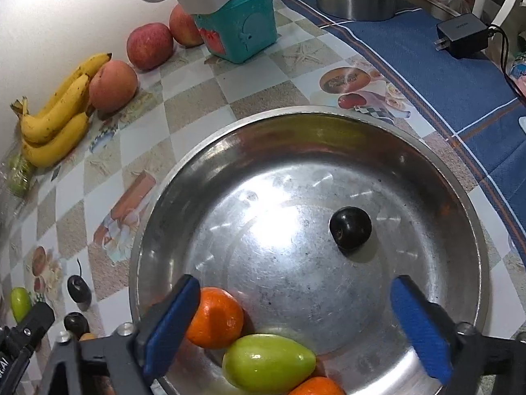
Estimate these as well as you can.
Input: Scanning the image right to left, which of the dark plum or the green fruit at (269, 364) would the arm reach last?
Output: the green fruit
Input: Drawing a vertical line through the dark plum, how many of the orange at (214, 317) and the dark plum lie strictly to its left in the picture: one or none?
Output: one
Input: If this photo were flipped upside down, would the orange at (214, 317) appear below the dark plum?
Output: no
